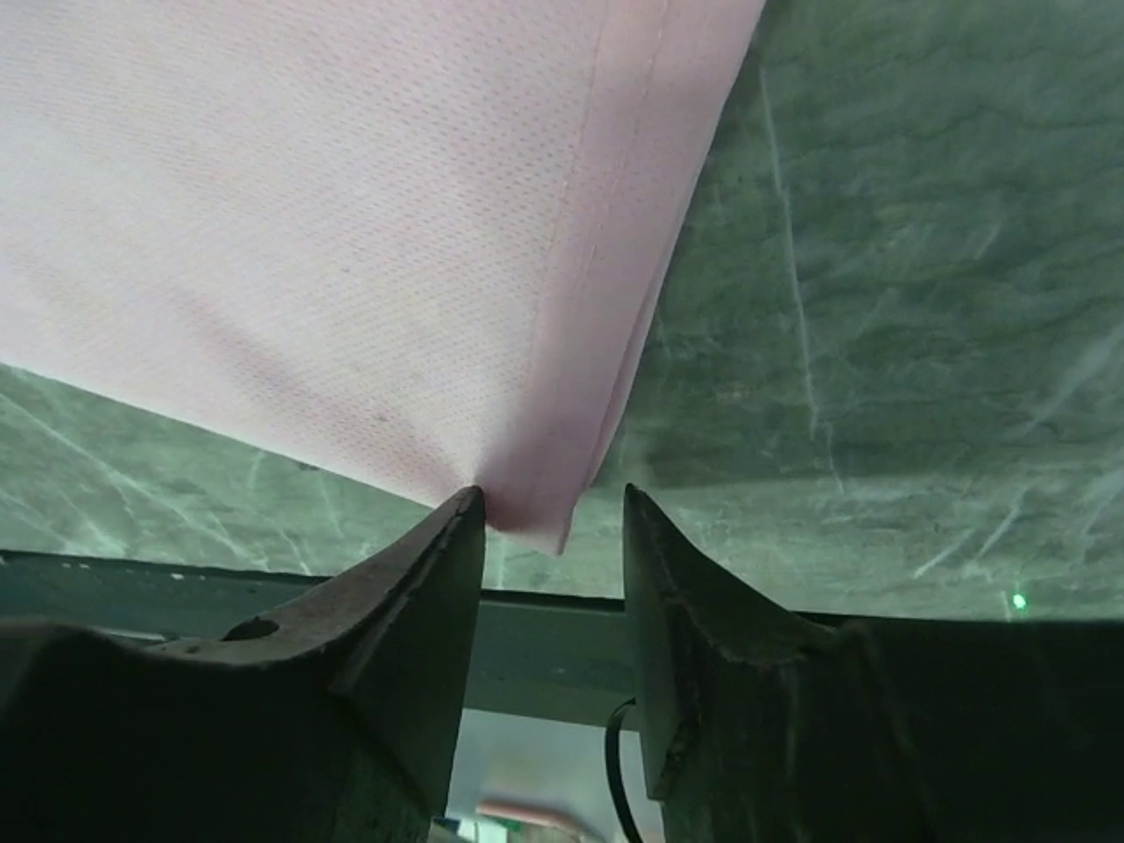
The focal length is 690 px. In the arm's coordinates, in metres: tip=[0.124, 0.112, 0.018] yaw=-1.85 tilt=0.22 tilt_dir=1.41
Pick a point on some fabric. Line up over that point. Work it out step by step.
Fabric: pixel (353, 237)
Going straight down, the gripper lands at: (557, 484)
Error right in the picture ≈ -0.035 m
Error up in the picture ≈ 0.058 m
Picture right, in the arm's axes = (cos(yaw), sin(yaw)) = (cos(-1.85), sin(-1.85)) = (-0.276, -0.961)
Picture up, in the arm's axes = (-sin(yaw), cos(yaw)) = (0.961, -0.276)
Move = error right · picture right + error up · picture up = -0.035 · (-0.276, -0.961) + 0.058 · (0.961, -0.276) = (0.065, 0.018) m
Goal = tip + move = (0.124, 0.112) + (0.065, 0.018) = (0.189, 0.130) m
Distance to move = √(0.065² + 0.018²) = 0.067 m
Lined up before moving (within 0.02 m)? 0.067 ≥ 0.02, so no
